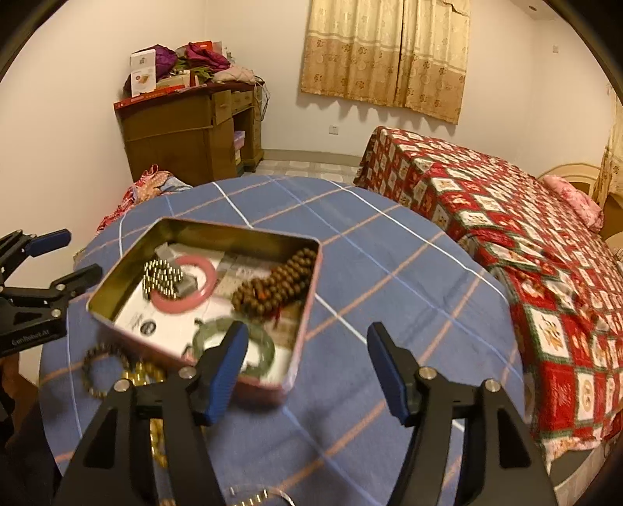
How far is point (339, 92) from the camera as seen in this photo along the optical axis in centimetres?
164.7

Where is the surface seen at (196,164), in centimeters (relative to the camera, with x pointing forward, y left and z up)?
(106.8, 56.0, 52.5)

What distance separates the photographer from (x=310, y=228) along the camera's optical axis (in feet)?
1.06

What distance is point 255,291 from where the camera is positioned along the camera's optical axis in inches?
8.22

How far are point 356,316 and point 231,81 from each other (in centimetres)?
156.3

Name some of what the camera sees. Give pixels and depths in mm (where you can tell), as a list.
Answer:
- pink bangle (203,296)
- red patterned quilt (526,241)
- blue plaid cloth (389,249): 300 mm
- green bangle (265,343)
- gold bead bracelet (164,273)
- pink metal tin (308,311): 170 mm

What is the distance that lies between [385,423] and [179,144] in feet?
4.33

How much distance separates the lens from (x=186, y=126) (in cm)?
92.2

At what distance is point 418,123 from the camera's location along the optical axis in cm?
179.7

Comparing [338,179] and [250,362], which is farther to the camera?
[338,179]

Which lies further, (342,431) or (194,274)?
(194,274)

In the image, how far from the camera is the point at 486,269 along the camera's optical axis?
1.088 feet

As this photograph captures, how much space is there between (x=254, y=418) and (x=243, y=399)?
0.056 feet

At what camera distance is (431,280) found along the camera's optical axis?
10.21 inches

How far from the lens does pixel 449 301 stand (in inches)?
9.22

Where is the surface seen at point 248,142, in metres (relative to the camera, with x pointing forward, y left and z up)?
(1.737, 0.456, 1.009)

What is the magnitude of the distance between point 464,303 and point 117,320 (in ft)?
1.26

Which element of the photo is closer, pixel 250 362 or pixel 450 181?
pixel 250 362
